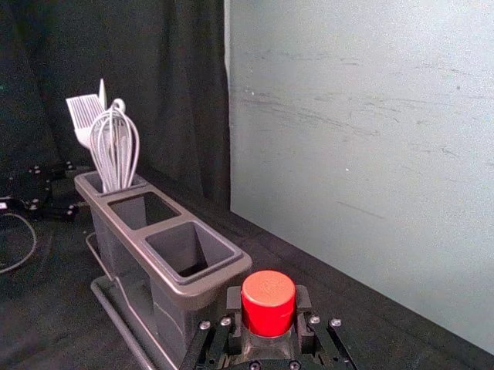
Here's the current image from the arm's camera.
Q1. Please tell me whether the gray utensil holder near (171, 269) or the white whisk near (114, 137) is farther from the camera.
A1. the white whisk

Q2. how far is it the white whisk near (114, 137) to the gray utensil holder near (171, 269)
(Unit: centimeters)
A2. 16.1 centimetres

